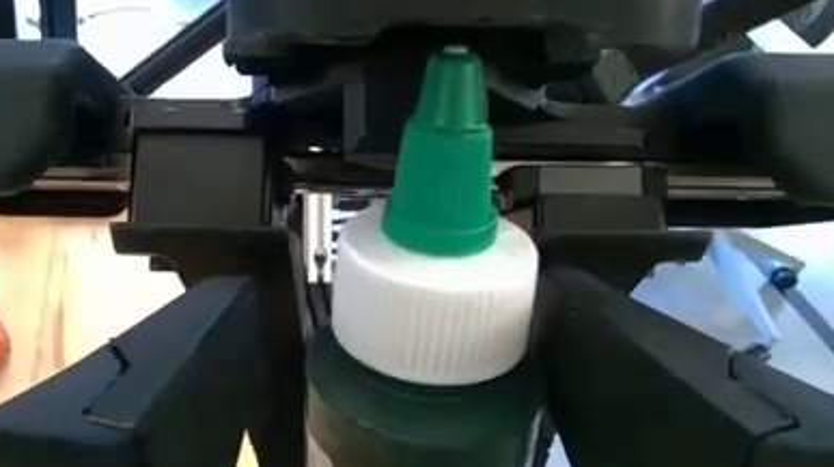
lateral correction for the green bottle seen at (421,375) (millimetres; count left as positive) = -2
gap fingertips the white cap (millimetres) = 22
